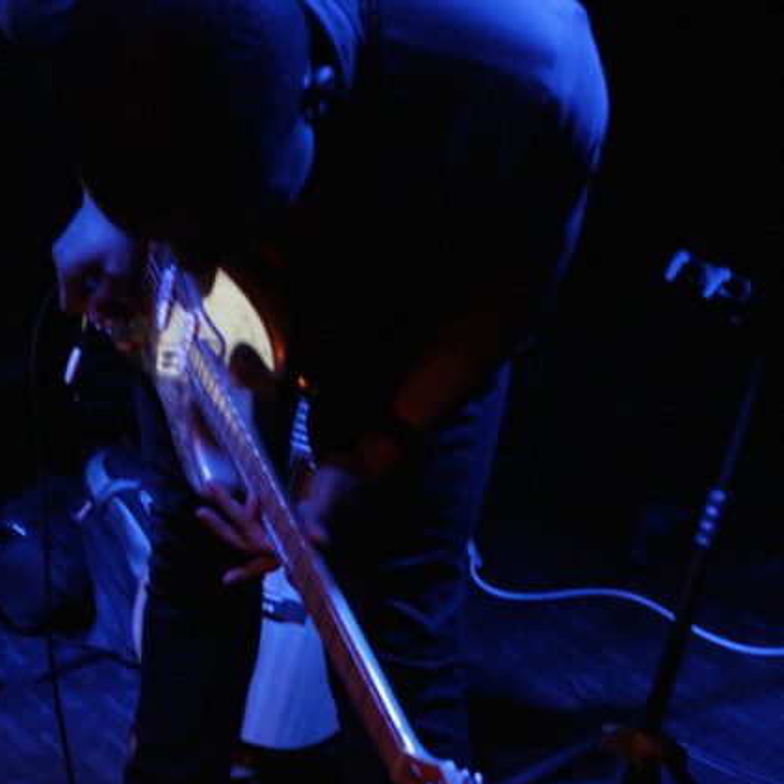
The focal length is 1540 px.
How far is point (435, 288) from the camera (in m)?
1.467
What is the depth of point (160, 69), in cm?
117.1
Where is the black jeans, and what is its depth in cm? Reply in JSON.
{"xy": [218, 673], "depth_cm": 178.3}
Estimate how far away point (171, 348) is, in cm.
167.8
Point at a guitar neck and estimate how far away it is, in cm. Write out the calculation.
Position in the image: (303, 567)
Edges: (192, 348), (407, 760)
Apparent size = √((407 − 192)² + (760 − 348)²) = 465 px
Real size ≈ 43.0 cm
Distance from the camera = focal length × real size ÷ apparent size = 1540 × 43.0 ÷ 465 = 142.4 cm
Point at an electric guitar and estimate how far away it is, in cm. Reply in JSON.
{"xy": [229, 454], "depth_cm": 158.2}
